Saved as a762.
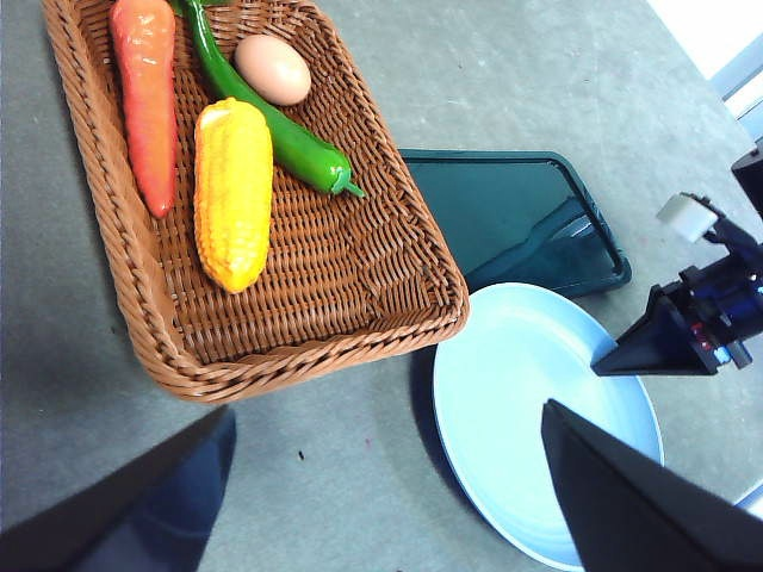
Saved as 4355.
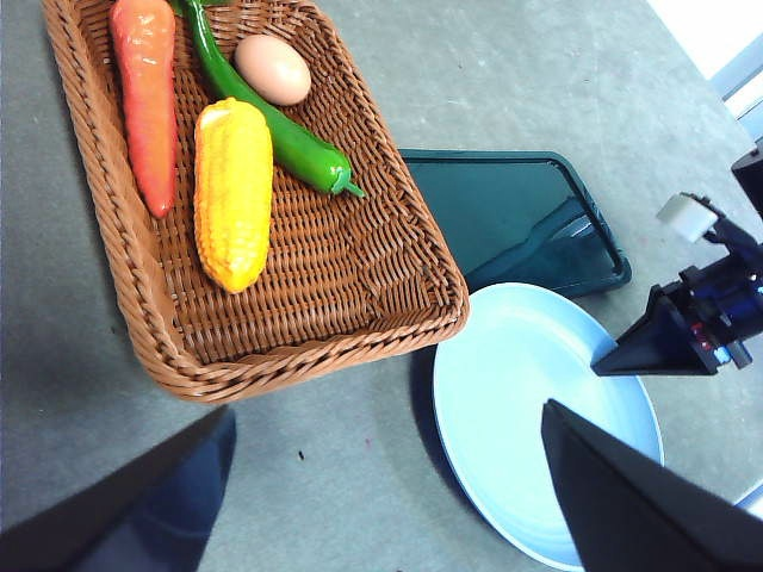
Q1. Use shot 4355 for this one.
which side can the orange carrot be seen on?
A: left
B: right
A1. A

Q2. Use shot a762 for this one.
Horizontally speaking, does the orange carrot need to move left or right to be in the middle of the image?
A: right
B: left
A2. A

